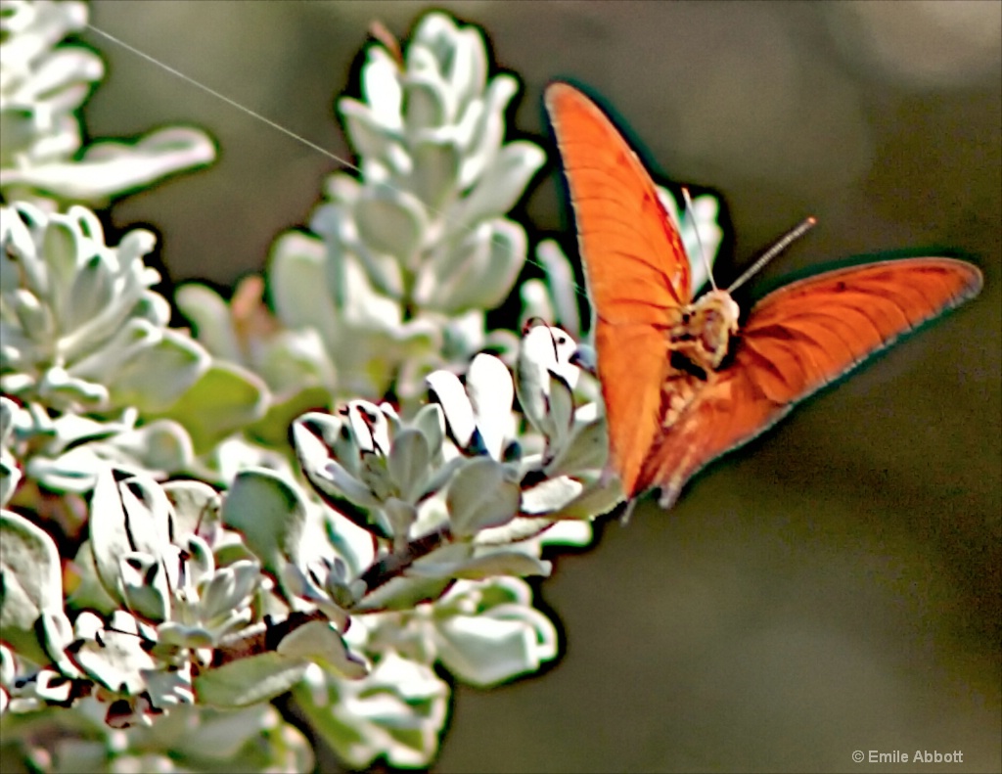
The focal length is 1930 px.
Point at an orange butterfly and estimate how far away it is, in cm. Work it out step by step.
Location: (703, 339)
Endpoints: (579, 249), (835, 378)
Span in the image = √((835 - 579)² + (378 - 249)²) = 287 px
Actual span ≈ 3.4 cm
Depth = focal length × actual span / span in the image = 1930 × 3.4 / 287 = 22.9 cm
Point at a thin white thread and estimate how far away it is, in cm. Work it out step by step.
Location: (276, 127)
Endpoints: (87, 27), (584, 292)
Span in the image = √((584 - 87)² + (292 - 27)²) = 563 px
Actual span ≈ 8.3 cm
Depth = focal length × actual span / span in the image = 1930 × 8.3 / 563 = 28.5 cm
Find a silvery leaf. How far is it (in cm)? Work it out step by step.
Location: (491, 400)
Endpoints: (484, 353), (498, 458)
Span in the image = √((498 - 484)² + (458 - 353)²) = 106 px
Actual span ≈ 1.2 cm
Depth = focal length × actual span / span in the image = 1930 × 1.2 / 106 = 21.8 cm
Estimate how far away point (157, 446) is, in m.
0.26
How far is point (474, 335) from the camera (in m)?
0.29
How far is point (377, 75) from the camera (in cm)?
30.0
